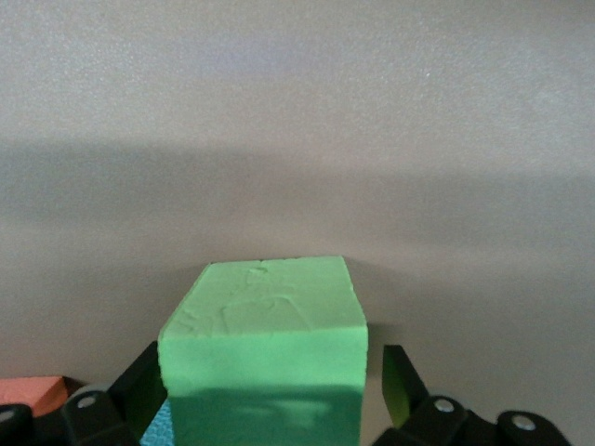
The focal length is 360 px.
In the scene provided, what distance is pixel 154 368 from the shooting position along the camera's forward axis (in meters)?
0.133

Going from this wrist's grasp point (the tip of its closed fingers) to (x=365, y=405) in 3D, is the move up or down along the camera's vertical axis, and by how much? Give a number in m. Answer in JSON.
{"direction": "down", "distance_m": 0.025}

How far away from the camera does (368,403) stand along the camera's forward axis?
174mm

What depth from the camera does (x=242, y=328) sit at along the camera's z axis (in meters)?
0.105

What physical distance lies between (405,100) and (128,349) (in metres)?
0.162

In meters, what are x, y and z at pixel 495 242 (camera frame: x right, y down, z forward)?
(0.084, 0.007, 0.153)

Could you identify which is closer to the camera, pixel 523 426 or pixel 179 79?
pixel 523 426

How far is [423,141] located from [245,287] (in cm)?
8.9

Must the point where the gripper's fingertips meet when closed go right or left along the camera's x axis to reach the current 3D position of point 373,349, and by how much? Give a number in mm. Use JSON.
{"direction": "right", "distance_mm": 44}

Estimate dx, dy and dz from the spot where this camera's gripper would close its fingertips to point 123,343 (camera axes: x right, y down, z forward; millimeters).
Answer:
(-71, -8, 1)

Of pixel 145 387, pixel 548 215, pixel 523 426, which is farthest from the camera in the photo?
pixel 548 215

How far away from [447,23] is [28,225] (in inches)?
7.28

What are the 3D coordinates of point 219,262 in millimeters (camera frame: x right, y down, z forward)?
(-35, 15, 155)

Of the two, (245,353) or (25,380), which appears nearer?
(245,353)

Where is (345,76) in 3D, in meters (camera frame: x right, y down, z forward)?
(0.017, -0.057, 0.136)

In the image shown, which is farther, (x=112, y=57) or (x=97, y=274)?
(x=97, y=274)

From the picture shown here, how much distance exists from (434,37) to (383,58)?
20 millimetres

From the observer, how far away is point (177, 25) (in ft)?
0.430

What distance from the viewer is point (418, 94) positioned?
5.40 inches

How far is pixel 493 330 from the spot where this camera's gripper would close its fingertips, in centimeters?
10.0

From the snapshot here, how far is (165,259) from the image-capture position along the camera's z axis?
0.507 ft

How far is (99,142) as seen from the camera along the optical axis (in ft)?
0.465

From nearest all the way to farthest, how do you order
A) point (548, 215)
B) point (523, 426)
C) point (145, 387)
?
point (523, 426) → point (145, 387) → point (548, 215)

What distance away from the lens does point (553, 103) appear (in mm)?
138

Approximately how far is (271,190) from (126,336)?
0.314 feet

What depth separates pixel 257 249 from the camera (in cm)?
15.4

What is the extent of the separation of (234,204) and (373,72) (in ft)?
0.244
